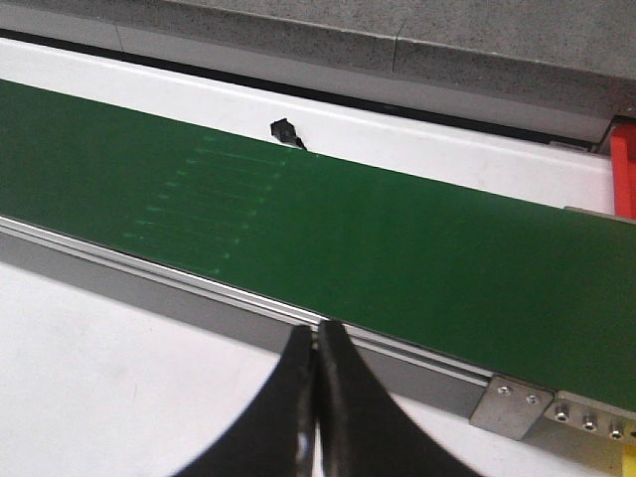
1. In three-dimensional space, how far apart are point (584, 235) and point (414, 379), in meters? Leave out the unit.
0.159
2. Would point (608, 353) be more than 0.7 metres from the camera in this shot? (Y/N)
N
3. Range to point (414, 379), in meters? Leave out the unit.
0.323
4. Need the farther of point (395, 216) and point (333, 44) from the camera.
point (333, 44)
